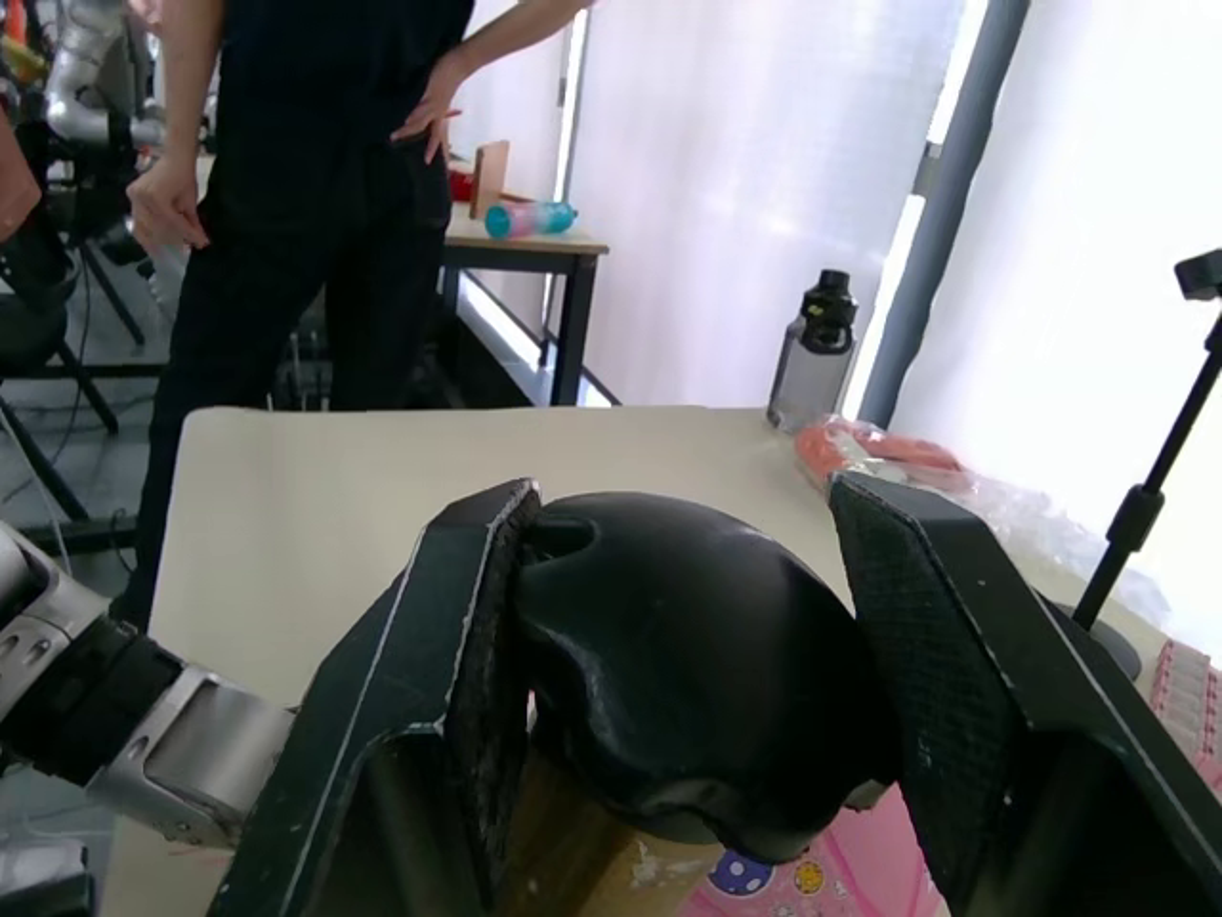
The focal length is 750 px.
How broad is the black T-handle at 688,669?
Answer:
44 mm
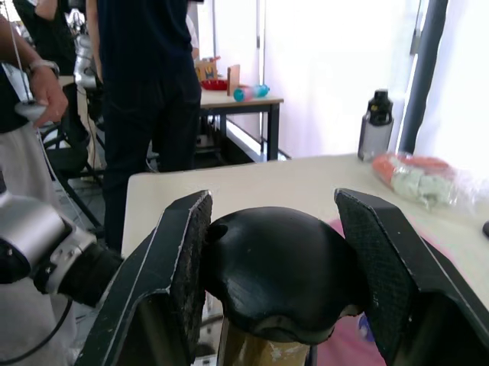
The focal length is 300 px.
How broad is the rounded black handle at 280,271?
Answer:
42 mm
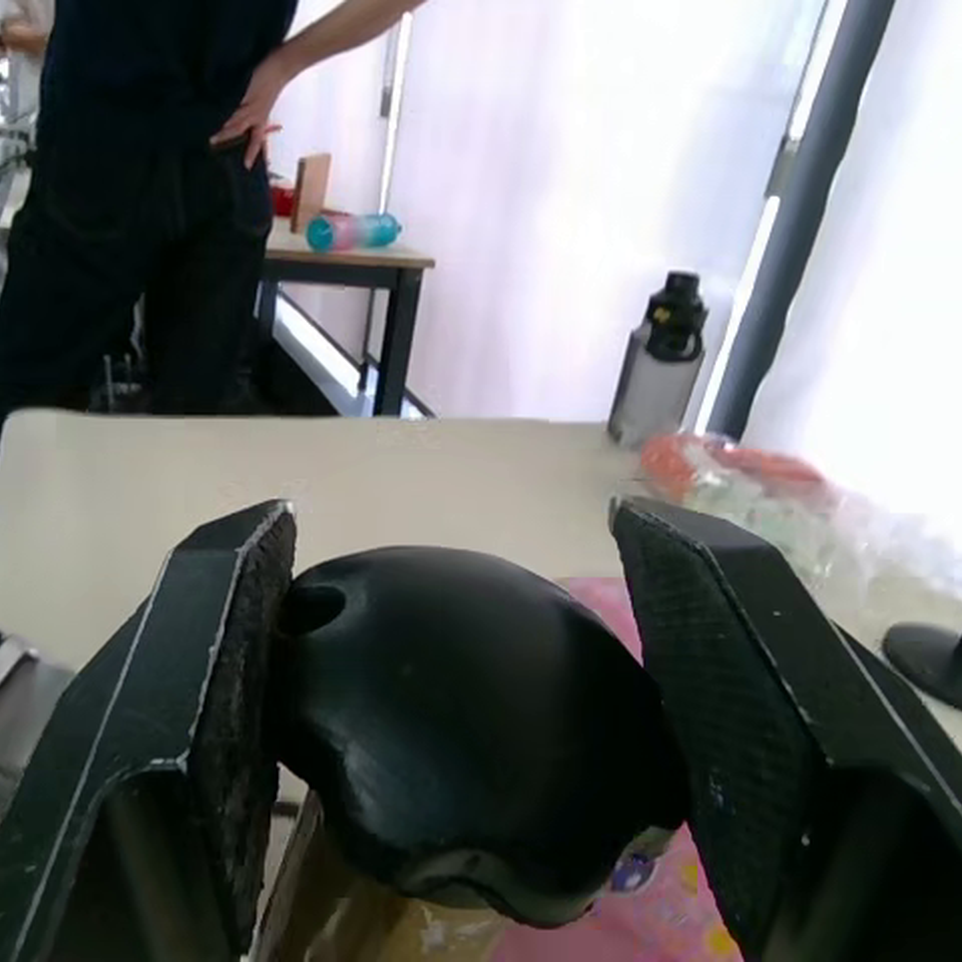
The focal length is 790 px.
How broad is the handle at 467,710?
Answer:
42 mm
